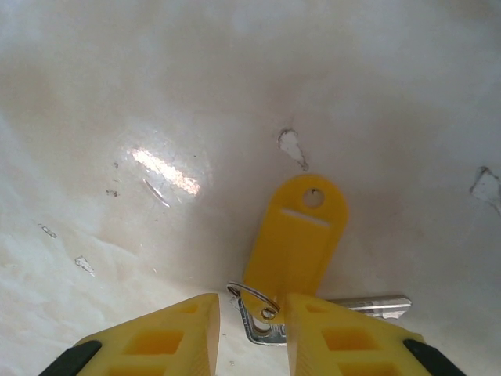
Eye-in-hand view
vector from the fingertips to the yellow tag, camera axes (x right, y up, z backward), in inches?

(0.5, 0.9, 0.2)

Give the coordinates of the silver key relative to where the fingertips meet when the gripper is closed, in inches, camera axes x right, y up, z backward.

(1.4, 0.0, -0.1)

